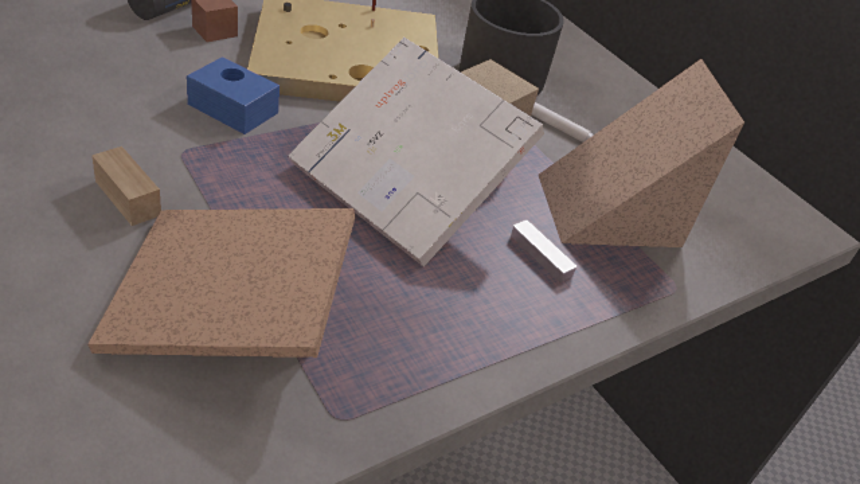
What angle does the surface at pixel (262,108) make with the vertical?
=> 0°
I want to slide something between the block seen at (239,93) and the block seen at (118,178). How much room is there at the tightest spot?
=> 11.2 centimeters
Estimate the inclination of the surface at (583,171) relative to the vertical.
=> 40°
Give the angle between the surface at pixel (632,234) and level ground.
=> 90°
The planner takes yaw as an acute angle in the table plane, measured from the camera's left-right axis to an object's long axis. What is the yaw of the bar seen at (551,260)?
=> 54°
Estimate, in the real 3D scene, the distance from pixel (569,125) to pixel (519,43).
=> 9.9 centimeters
